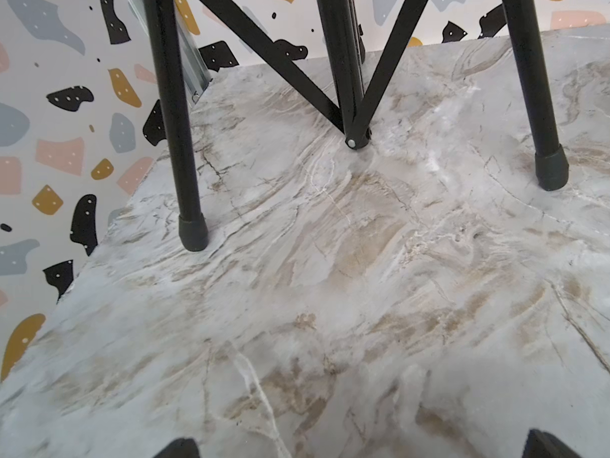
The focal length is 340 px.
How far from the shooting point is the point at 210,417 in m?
0.177

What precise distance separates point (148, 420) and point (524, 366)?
0.631 ft

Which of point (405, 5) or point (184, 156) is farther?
point (184, 156)

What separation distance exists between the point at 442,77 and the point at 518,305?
0.231 m

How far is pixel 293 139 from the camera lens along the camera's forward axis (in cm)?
31.5

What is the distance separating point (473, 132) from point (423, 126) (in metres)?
0.041

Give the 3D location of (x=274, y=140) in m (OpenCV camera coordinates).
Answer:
(-0.025, -0.073, 0.323)

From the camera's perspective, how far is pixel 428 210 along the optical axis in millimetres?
217

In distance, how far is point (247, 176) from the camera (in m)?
0.300

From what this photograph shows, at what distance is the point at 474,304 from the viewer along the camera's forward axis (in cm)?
16.7

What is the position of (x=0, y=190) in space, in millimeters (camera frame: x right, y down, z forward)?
(-223, -25, 301)

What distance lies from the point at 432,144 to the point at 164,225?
21.8cm

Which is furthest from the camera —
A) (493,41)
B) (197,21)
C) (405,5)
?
(197,21)

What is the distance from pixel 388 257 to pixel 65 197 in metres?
0.296

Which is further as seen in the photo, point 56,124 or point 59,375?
point 56,124

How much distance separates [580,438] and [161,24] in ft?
0.834

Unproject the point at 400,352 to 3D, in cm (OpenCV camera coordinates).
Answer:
(5.0, 6.0, 16.4)

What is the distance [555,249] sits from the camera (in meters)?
0.171

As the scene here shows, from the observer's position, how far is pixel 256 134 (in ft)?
1.112

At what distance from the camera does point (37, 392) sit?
8.76 inches

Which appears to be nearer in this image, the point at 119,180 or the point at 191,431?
the point at 191,431

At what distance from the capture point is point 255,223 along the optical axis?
25.9 centimetres

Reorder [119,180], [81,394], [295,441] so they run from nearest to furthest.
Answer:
[295,441] < [81,394] < [119,180]
